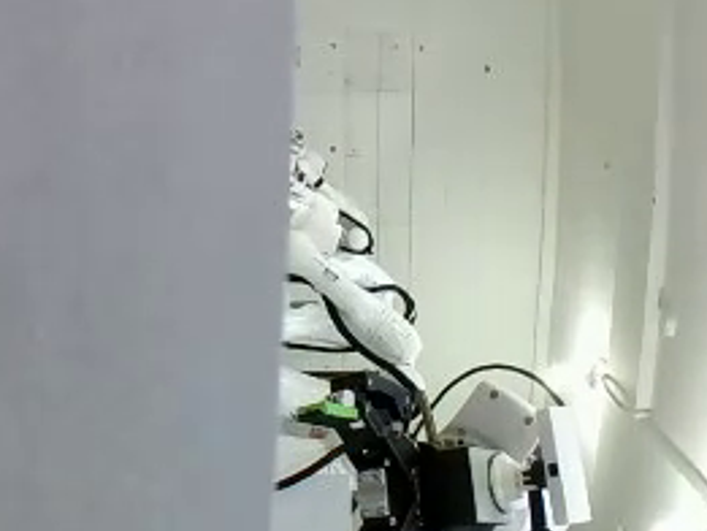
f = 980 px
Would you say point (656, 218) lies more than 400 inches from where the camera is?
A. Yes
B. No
B
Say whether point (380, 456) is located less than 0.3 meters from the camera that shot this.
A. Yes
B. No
B
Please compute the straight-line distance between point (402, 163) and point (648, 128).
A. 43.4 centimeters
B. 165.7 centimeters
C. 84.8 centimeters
B
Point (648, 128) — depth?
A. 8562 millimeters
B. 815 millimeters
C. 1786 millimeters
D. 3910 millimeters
D
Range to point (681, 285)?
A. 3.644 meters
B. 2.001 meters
A
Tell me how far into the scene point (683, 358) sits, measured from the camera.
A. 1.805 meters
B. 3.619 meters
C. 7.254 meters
B
